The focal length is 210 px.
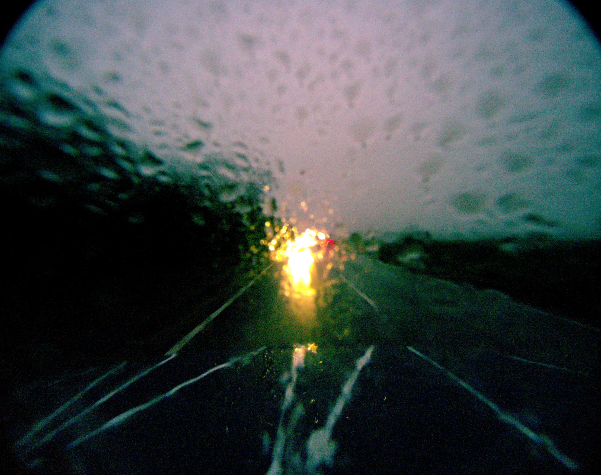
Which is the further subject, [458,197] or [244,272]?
[244,272]

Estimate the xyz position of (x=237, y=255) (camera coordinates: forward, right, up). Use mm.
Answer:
(21991, -6717, -1677)

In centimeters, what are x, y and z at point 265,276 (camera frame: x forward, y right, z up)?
(959, -164, -167)

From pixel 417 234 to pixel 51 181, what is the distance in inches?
899

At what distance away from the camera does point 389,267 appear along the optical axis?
12.1m

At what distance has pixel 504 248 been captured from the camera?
147 ft

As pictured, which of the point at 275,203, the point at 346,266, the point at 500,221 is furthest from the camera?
the point at 275,203

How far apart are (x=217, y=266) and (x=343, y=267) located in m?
8.35

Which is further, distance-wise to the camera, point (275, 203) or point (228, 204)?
point (275, 203)

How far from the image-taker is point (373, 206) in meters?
2.36

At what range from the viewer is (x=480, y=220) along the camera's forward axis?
74.8 inches

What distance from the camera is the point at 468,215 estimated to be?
6.52 ft

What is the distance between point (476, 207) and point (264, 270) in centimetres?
970

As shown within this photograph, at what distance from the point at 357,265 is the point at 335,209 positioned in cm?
1054

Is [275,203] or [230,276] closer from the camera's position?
[230,276]

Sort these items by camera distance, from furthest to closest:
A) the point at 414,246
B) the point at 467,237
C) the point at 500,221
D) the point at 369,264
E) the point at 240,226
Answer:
the point at 240,226
the point at 414,246
the point at 369,264
the point at 467,237
the point at 500,221

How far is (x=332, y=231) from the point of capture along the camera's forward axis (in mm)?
2465

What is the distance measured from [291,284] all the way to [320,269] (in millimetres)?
3574

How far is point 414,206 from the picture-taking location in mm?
2230

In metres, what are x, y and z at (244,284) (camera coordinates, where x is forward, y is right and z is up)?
(8.23, -2.21, -1.74)

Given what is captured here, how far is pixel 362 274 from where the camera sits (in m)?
9.59

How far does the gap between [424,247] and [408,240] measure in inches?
57.1

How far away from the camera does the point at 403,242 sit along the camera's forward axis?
18.7 metres
